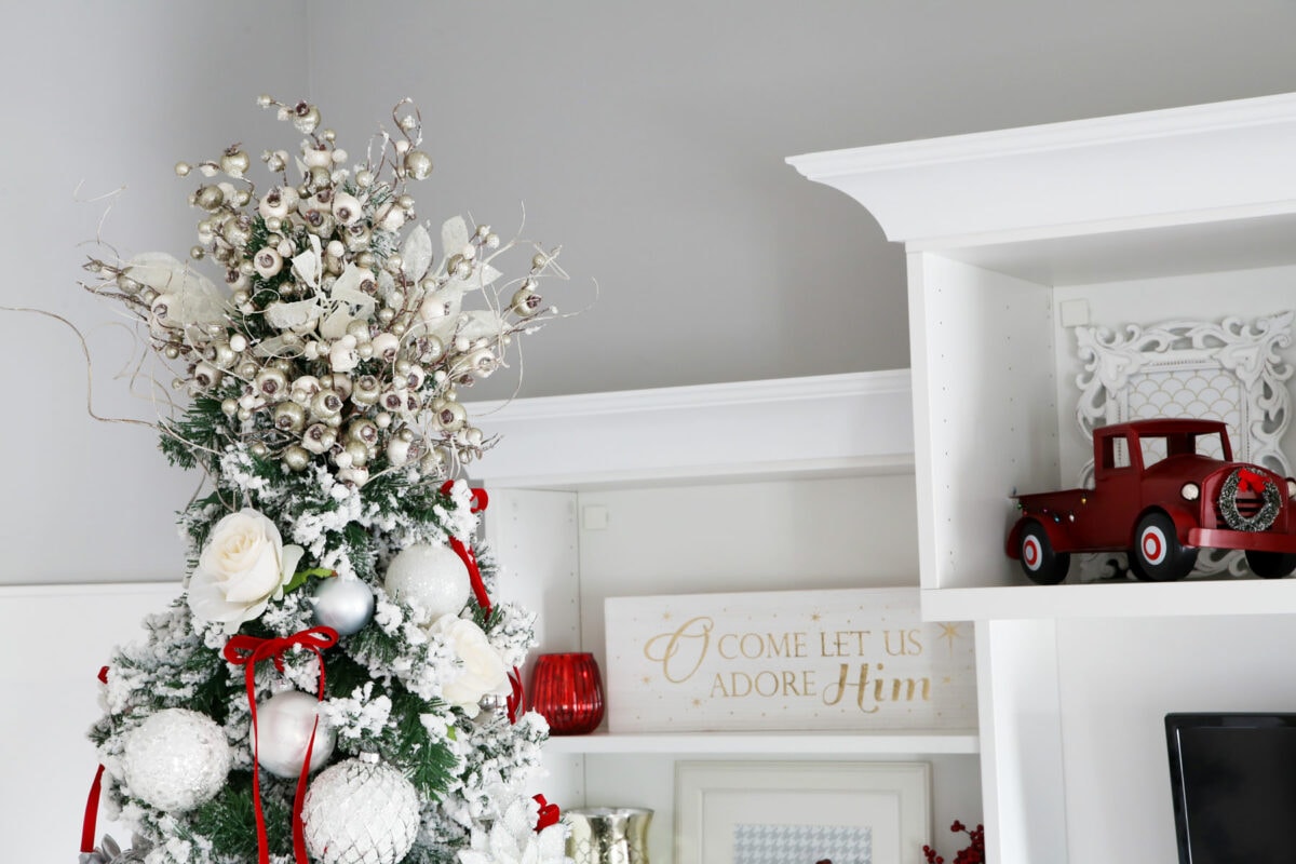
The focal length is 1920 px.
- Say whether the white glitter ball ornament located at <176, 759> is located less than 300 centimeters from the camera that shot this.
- Yes
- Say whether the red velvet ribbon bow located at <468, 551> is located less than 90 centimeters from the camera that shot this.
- No
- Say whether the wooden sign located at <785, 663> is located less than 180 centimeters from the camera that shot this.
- No
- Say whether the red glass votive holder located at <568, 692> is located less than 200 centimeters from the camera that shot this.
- No
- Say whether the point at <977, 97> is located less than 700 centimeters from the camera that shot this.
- Yes
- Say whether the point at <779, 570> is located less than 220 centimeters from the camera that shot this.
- No
